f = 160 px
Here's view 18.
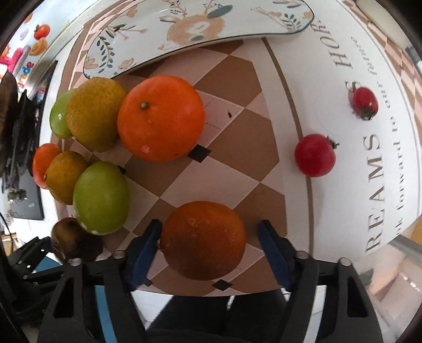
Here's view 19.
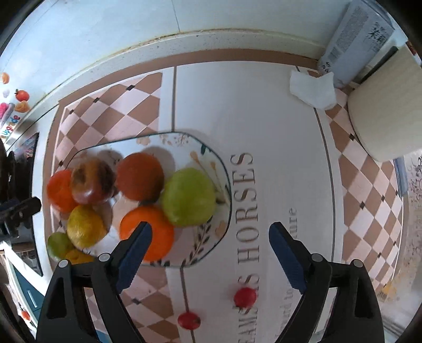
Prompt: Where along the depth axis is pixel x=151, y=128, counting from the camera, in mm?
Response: 221 mm

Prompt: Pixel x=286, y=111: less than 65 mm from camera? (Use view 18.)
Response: no

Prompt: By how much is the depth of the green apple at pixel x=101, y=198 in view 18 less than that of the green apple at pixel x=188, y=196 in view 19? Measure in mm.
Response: 48 mm

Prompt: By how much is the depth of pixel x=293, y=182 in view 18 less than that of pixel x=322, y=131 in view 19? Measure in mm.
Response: 89 mm

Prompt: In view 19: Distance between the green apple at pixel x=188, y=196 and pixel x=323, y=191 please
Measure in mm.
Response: 189 mm

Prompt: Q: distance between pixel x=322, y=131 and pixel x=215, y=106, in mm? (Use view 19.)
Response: 173 mm

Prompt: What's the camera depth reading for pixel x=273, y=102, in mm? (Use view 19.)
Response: 216 mm

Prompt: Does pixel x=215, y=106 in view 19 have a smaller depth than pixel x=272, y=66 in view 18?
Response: no

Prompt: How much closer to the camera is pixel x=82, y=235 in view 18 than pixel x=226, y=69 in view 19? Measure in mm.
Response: 110 mm

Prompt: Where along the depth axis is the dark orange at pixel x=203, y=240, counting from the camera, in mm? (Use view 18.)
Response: 90 mm

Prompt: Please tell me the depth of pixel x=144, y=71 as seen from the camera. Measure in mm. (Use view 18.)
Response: 136 mm

